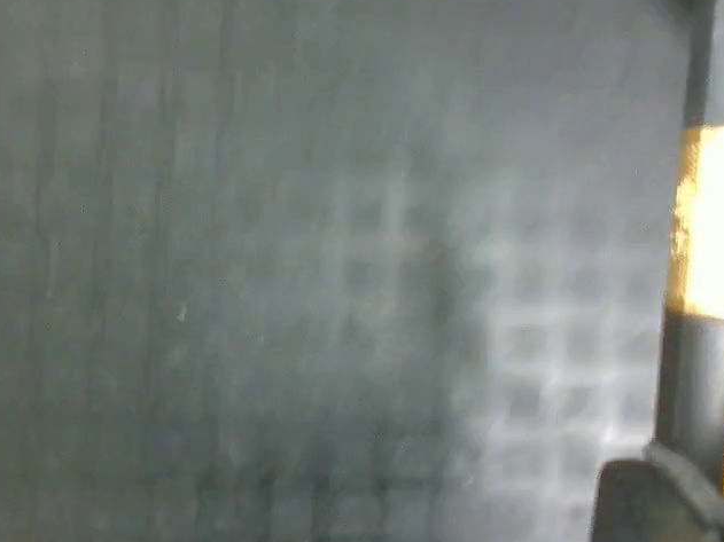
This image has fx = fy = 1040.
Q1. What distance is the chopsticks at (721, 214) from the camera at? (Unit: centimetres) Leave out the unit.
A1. 11

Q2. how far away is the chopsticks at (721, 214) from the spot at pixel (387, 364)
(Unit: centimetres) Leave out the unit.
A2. 9

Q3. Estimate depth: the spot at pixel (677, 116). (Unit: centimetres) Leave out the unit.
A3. 20

